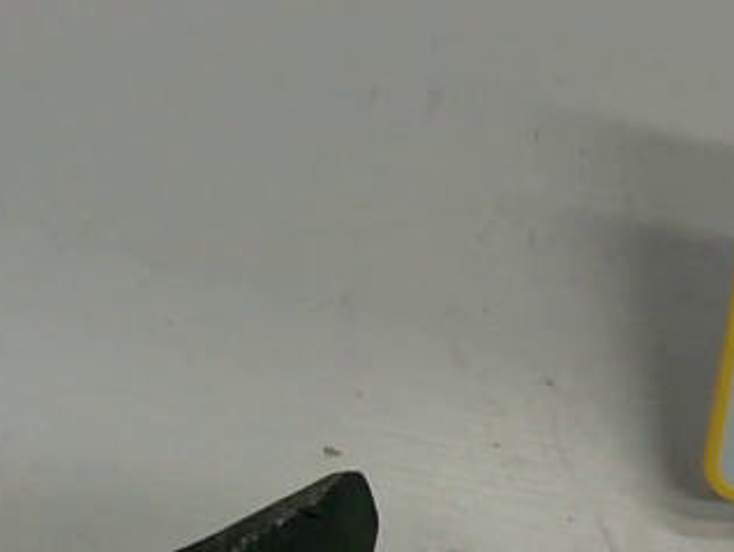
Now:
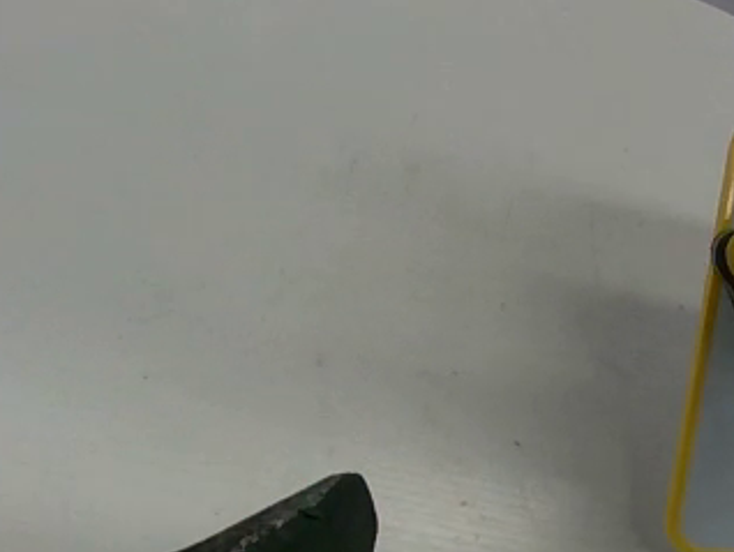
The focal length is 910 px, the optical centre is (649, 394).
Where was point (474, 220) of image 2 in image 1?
[500, 150]
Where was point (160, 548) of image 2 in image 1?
[193, 497]
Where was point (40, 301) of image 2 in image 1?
[60, 247]
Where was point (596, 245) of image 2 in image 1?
[628, 173]
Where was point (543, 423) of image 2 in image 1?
[576, 361]
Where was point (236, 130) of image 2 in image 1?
[252, 61]
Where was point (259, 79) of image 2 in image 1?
[273, 6]
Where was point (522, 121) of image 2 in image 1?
[549, 42]
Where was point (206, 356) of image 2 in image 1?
[230, 300]
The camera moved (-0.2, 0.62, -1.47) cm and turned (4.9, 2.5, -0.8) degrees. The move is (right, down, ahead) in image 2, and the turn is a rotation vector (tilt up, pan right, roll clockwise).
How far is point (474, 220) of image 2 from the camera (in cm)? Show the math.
In image 1: (500, 150)
Lens distortion: small
With the camera's turn undone = (500, 150) rotated by (-4.9, -2.5, 0.8) degrees = (465, 228)
Shift in x = 465 - 474 = -9 px, too small to triangulate
Depth: about 50.3 cm
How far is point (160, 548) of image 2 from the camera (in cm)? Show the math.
In image 1: (193, 497)
Lens distortion: small
With the camera's turn undone = (193, 497) rotated by (-4.9, -2.5, 0.8) degrees = (134, 573)
Shift in x = 134 - 160 = -26 px
Pixels from centre = 134 - 649 = -515 px
Depth = (focal length * move right - pixels from centre * move ahead) / shift = (910 * (-0.2) - (-515) * (-1.47)) / (-26) = (-182 - 757.05) / (-26) = -939.05 / (-26) = 36.1 cm
